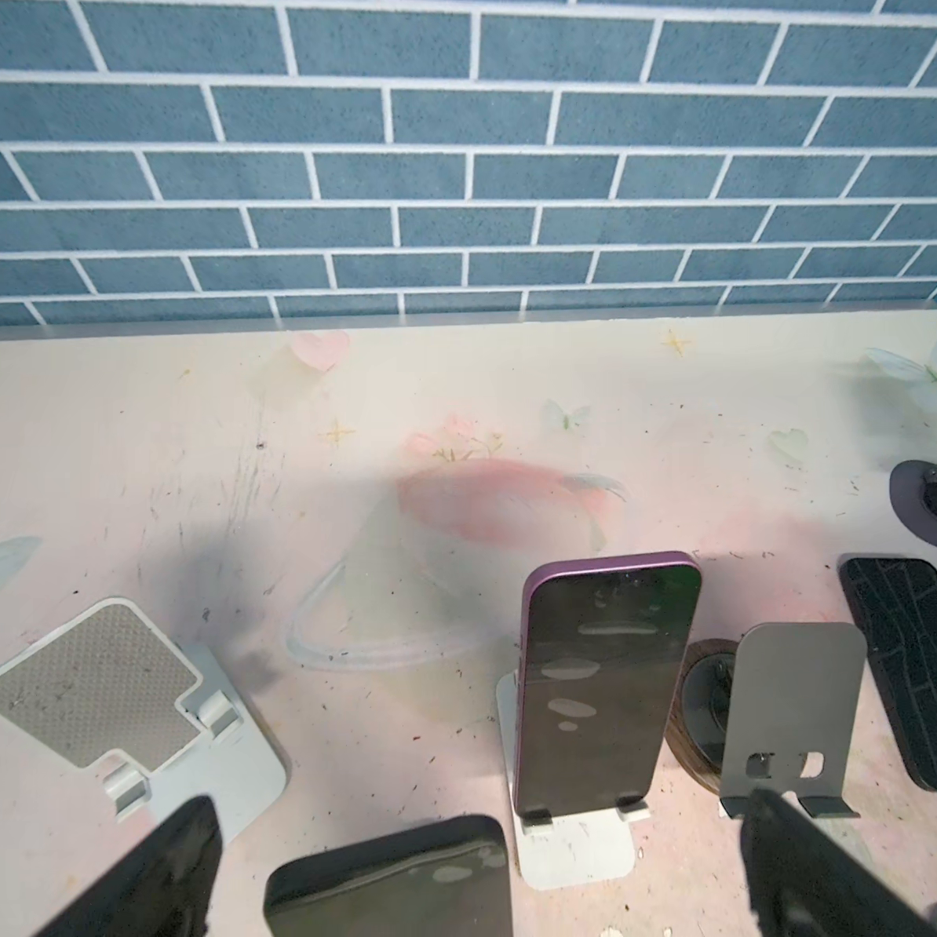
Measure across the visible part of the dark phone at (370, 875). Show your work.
Physical size ≈ 7.0 cm
Opposite edges: (270, 875), (509, 875)
Size in the image = 509 - 270 = 239 px
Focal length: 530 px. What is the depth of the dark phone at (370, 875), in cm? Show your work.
Depth = focal length · physical size / size in the image = 530 · 7.0 / 239 = 15.5 cm
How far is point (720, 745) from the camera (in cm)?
32.1
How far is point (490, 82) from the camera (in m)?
0.374
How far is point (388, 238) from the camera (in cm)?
46.3
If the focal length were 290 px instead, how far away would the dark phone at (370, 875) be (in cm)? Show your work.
Depth = focal length · physical size / size in the image = 290 · 7.0 / 239 = 8.5 cm
